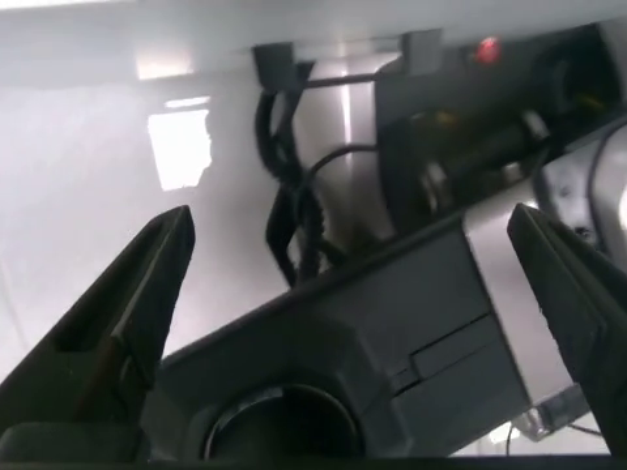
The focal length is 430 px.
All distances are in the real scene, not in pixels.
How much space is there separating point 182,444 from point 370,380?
0.381 ft

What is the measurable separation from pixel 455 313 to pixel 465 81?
304 mm

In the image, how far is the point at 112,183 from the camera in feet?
1.823

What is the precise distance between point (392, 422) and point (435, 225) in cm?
12.9

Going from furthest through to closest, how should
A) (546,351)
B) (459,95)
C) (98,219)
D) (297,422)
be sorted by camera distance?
(98,219)
(459,95)
(546,351)
(297,422)

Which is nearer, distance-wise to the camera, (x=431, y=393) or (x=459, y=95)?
(x=431, y=393)

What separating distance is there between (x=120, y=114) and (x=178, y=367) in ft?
1.306

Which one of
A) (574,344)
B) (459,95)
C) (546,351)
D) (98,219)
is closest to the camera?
(574,344)

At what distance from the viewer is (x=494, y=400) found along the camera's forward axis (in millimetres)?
280

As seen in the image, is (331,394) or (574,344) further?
(331,394)

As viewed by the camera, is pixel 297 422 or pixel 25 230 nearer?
pixel 297 422

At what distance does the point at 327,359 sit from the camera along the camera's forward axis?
25.2cm

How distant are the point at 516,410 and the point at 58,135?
1.869 ft

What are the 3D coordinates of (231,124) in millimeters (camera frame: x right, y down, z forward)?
(-110, -148, 574)

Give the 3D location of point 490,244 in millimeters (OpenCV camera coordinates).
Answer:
(106, 6, 253)

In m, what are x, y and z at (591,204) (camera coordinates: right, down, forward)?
(0.190, -0.021, 0.286)

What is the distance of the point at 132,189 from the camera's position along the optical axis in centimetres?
55.8

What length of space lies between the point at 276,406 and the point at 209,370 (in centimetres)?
4.4

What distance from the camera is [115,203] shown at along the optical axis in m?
0.561

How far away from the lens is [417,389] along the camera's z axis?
267 millimetres

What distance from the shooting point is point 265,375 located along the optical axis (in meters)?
0.248

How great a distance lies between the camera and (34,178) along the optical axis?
546mm

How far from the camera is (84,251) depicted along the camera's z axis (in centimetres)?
58.4
